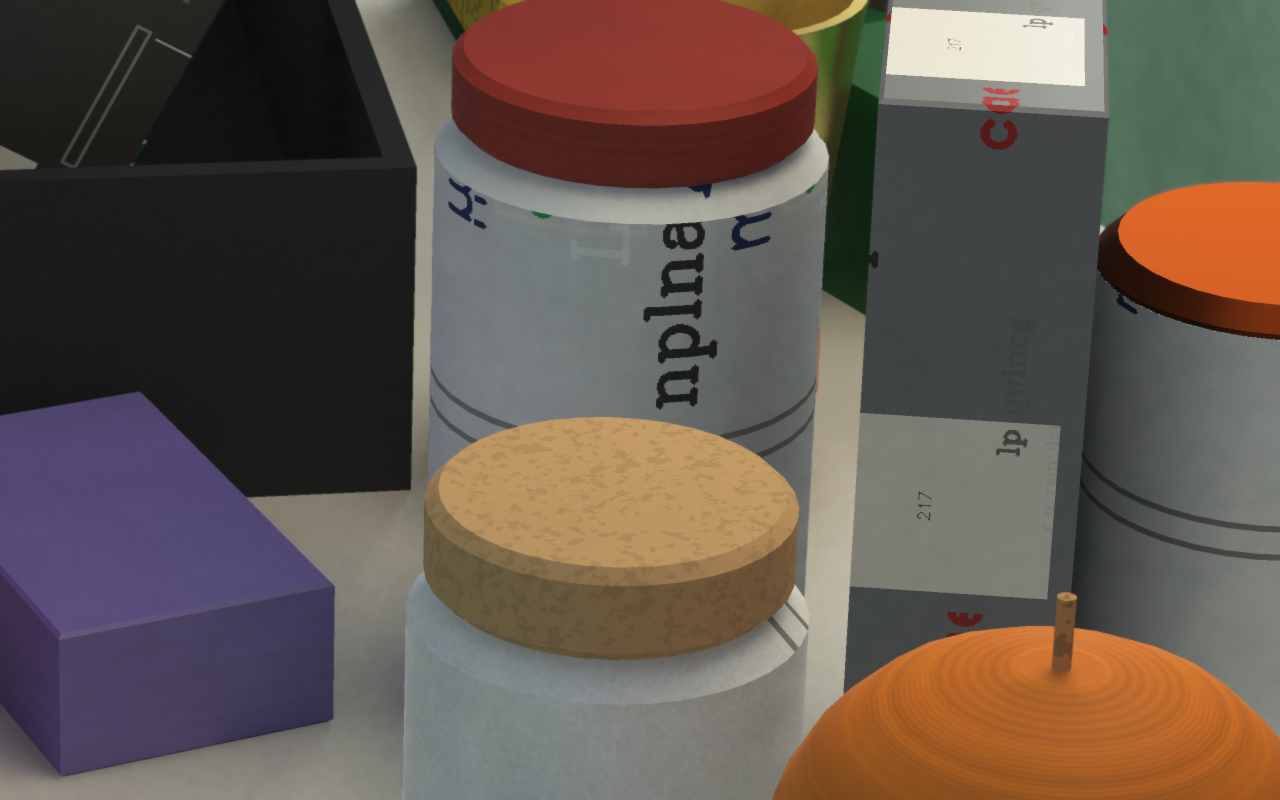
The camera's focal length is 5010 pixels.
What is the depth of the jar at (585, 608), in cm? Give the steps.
Physical size ≈ 6.0 cm
Endpoints: (406, 608), (807, 608)
Size in pixels = 807 - 406 = 401 px
Depth = focal length × physical size / size in pixels = 5010 × 6.0 / 401 = 75.0 cm
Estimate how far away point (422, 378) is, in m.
1.135
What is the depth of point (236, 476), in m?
1.072
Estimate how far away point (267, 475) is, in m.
1.074
